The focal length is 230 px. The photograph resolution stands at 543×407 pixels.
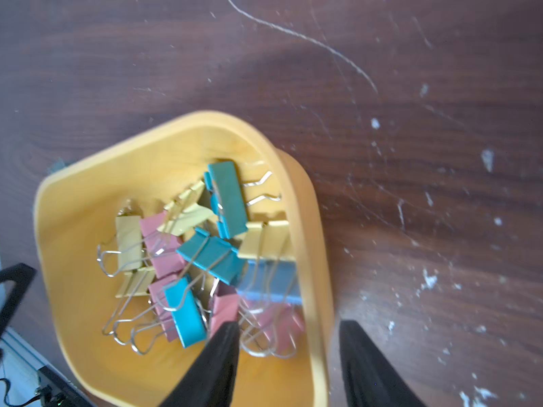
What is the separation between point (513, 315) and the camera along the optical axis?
0.114 meters

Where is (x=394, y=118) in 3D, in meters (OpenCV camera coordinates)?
(0.071, -0.046, 0.130)

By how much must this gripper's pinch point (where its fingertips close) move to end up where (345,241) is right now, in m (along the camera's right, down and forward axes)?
(0.046, -0.028, 0.054)

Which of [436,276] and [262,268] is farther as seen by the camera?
[262,268]

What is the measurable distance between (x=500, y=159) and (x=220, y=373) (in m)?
0.153

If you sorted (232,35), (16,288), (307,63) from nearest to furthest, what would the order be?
1. (307,63)
2. (232,35)
3. (16,288)

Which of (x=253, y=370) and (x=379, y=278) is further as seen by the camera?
(x=253, y=370)

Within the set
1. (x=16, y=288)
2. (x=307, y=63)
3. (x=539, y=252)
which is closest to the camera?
(x=539, y=252)

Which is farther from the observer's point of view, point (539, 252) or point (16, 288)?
point (16, 288)

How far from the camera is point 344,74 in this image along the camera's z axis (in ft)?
0.460

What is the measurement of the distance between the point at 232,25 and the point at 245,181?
109 millimetres

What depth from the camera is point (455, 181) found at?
12.0 cm

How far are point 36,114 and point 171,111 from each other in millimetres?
254

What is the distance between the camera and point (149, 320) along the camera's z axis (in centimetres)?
21.6

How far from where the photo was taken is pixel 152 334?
8.11 inches

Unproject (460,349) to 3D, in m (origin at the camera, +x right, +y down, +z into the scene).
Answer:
(0.107, 0.077, 0.126)

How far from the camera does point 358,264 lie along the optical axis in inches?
5.76

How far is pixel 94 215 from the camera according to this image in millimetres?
218

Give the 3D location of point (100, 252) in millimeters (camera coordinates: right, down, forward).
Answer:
(-165, 45, 225)

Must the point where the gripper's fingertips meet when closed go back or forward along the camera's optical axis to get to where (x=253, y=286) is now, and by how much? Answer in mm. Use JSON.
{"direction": "forward", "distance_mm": 58}

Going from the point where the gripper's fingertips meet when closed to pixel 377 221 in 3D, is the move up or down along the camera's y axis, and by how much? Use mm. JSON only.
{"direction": "up", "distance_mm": 41}

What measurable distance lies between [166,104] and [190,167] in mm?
69

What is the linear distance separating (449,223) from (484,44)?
0.279 ft

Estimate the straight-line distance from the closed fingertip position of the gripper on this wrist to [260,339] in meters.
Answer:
0.091

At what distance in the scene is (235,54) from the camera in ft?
0.565

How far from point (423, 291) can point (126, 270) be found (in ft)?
0.838

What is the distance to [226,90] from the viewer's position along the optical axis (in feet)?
0.586
